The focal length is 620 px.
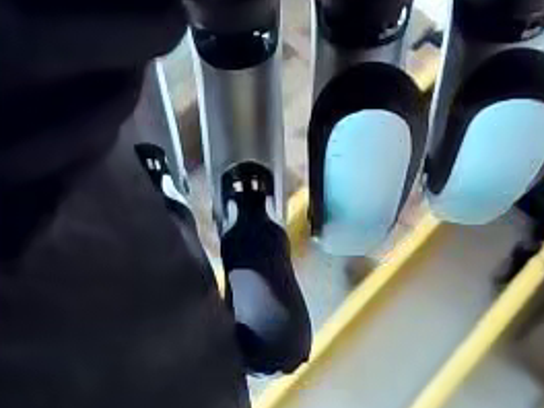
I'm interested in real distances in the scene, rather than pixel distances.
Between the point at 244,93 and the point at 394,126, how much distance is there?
25mm

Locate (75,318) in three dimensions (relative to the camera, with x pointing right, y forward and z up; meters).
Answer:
(-0.018, 0.056, -0.010)

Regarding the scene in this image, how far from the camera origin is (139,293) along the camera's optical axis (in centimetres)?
6.2

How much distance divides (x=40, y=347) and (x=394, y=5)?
0.071 m

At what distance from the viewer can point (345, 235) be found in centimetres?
11.5

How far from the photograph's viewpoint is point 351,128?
0.100m

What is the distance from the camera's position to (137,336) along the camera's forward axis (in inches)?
2.30

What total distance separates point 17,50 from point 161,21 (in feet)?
0.037

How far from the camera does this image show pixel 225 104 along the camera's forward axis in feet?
0.349

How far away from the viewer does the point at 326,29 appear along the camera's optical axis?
103 millimetres

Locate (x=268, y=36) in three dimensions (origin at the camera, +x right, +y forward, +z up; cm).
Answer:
(-0.1, 10.2, 2.5)

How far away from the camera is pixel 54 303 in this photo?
5.6 centimetres

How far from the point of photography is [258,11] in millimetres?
97

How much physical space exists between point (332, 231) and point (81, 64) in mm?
70

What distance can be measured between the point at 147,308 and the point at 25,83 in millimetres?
23

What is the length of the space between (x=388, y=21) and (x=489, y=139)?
0.042 m

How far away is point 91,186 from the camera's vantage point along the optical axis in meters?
0.067

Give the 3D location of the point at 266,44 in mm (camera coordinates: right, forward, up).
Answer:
(-1, 103, 24)
